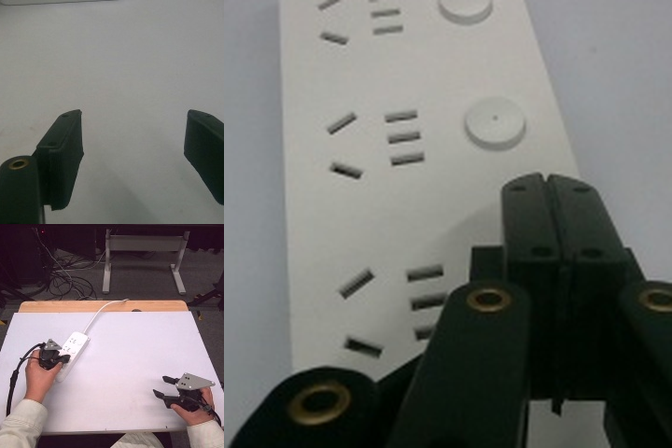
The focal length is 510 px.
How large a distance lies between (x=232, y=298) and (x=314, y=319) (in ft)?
0.15

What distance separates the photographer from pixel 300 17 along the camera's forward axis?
0.15 metres

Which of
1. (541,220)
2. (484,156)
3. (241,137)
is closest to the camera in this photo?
(541,220)

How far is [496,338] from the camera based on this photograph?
67mm

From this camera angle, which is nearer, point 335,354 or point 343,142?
point 335,354

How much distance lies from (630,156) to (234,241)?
0.12 meters

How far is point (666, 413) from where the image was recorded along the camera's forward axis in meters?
0.06

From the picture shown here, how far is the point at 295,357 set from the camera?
4.07 inches

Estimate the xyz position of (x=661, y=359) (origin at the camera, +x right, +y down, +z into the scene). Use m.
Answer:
(0.027, 0.017, 0.061)

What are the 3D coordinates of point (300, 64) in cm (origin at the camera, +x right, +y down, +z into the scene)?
(-3.7, -4.0, 13.8)

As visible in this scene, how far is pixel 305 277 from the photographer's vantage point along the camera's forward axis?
0.11m

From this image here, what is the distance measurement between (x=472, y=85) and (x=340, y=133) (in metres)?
0.04

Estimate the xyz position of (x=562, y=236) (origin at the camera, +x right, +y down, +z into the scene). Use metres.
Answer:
(0.020, 0.002, 0.086)

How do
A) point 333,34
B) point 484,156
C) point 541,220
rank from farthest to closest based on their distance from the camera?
1. point 333,34
2. point 484,156
3. point 541,220

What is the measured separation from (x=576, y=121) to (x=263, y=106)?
10.0 cm

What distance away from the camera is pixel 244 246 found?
5.88 inches

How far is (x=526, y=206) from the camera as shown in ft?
0.31

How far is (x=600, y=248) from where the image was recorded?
0.08 meters

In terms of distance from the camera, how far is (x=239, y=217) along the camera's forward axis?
154 millimetres

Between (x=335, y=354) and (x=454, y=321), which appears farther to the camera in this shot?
(x=335, y=354)

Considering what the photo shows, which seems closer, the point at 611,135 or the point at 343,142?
the point at 343,142
